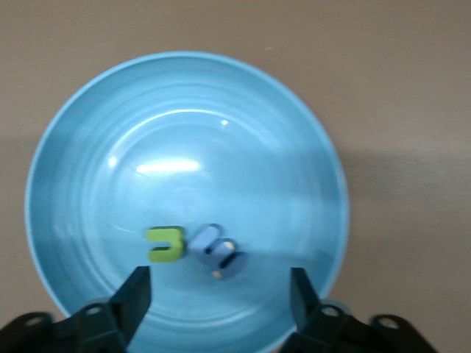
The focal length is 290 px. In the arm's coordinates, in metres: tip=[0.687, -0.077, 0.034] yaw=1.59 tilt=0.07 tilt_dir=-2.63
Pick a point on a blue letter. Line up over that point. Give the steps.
Blue letter: pixel (218, 252)
Going straight down, the gripper lands at: (223, 272)
Gap right in the picture ≈ -0.003 m
Gap up in the picture ≈ 0.013 m
Picture right, in the arm's axes = (cos(yaw), sin(yaw)) = (cos(1.59), sin(1.59)) = (-0.019, 1.000)
Picture up, in the arm's axes = (-sin(yaw), cos(yaw)) = (-1.000, -0.019)
Move = gap right × picture right + gap up × picture up = -0.003 × (-0.019, 1.000) + 0.013 × (-1.000, -0.019) = (-0.013, -0.003) m
New position = tip + move = (0.687, -0.077) + (-0.013, -0.003) = (0.674, -0.080) m
Distance to move = √((-0.013)² + (-0.003)²) = 0.013 m
Lined up before moving (within 0.02 m)? 0.013 < 0.02, so yes
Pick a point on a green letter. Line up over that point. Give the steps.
Green letter: pixel (165, 245)
Going straight down, the gripper lands at: (223, 272)
Gap right in the picture ≈ -0.040 m
Gap up in the picture ≈ 0.017 m
Picture right, in the arm's axes = (cos(yaw), sin(yaw)) = (cos(1.59), sin(1.59)) = (-0.019, 1.000)
Picture up, in the arm's axes = (-sin(yaw), cos(yaw)) = (-1.000, -0.019)
Move = gap right × picture right + gap up × picture up = -0.040 × (-0.019, 1.000) + 0.017 × (-1.000, -0.019) = (-0.016, -0.040) m
New position = tip + move = (0.687, -0.077) + (-0.016, -0.040) = (0.671, -0.117) m
Distance to move = √((-0.016)² + (-0.040)²) = 0.043 m
Lined up before moving (within 0.02 m)? 0.043 ≥ 0.02, so no
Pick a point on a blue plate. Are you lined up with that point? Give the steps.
Blue plate: pixel (185, 132)
Going straight down, the gripper lands at: (223, 272)
Gap right in the picture ≈ -0.023 m
Gap up in the picture ≈ 0.093 m
Picture right, in the arm's axes = (cos(yaw), sin(yaw)) = (cos(1.59), sin(1.59)) = (-0.019, 1.000)
Picture up, in the arm's axes = (-sin(yaw), cos(yaw)) = (-1.000, -0.019)
Move = gap right × picture right + gap up × picture up = -0.023 × (-0.019, 1.000) + 0.093 × (-1.000, -0.019) = (-0.093, -0.025) m
New position = tip + move = (0.687, -0.077) + (-0.093, -0.025) = (0.594, -0.102) m
Distance to move = √((-0.093)² + (-0.025)²) = 0.096 m
Lined up (within 0.02 m)? 0.096 ≥ 0.02, so no
